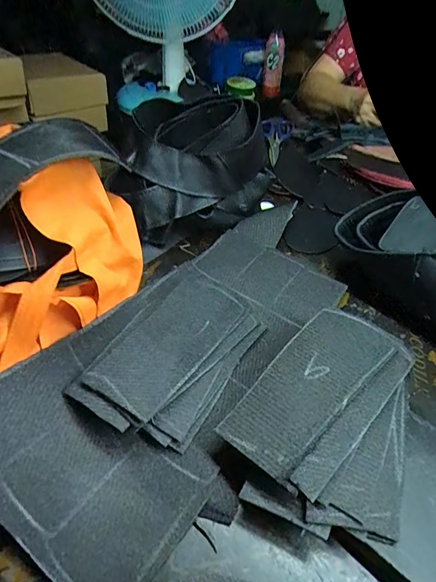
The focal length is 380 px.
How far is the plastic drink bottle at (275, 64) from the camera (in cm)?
126.7
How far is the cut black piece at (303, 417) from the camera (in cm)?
34.7
